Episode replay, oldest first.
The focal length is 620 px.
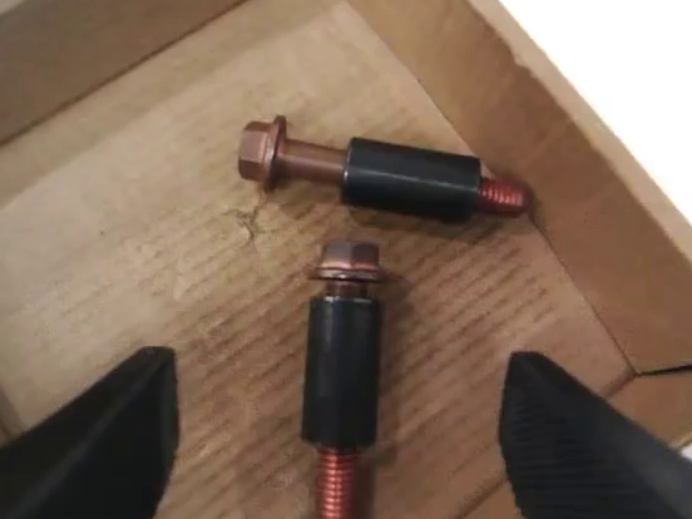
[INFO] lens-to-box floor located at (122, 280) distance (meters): 0.160
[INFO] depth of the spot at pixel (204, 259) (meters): 0.162
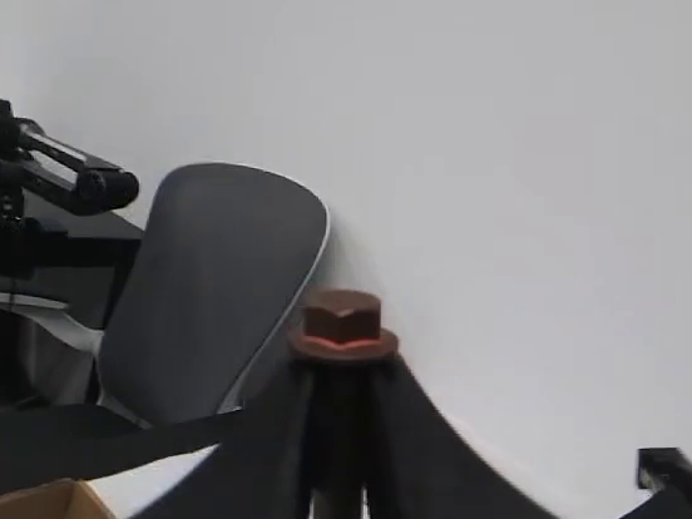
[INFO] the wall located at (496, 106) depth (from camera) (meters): 0.856
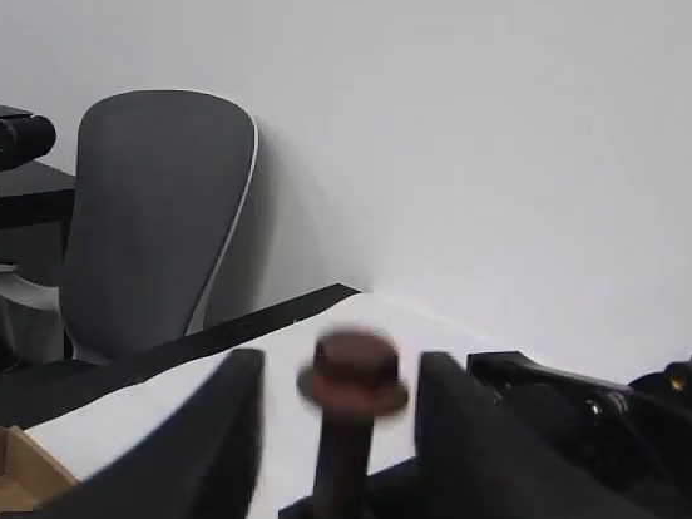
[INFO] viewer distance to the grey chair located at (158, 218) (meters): 1.044
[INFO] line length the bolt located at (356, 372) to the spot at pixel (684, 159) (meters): 0.670
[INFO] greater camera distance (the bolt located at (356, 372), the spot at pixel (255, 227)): spot at pixel (255, 227)
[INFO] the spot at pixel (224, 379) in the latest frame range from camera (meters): 0.101
